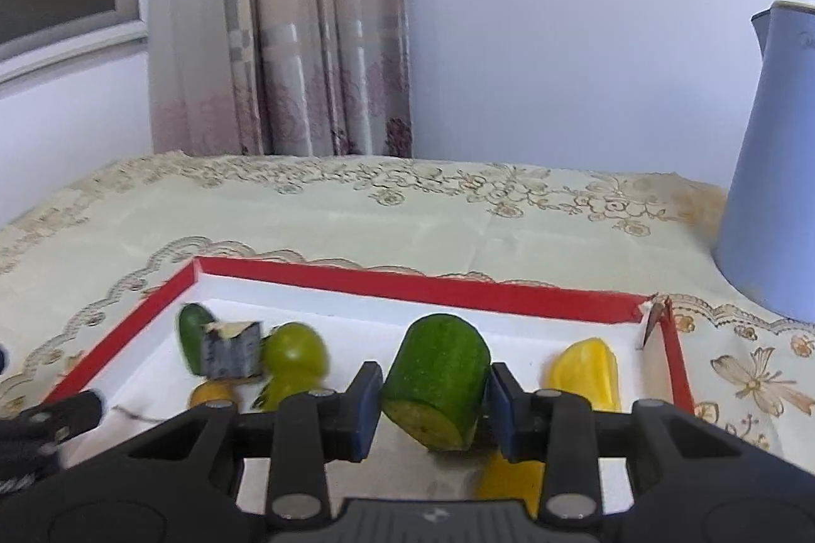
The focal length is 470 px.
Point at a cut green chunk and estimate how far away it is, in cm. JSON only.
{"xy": [439, 379], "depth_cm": 12.7}
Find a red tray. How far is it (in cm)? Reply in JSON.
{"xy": [386, 285], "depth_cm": 29.0}
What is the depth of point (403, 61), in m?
1.22
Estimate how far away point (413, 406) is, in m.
0.12
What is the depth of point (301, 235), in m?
0.41
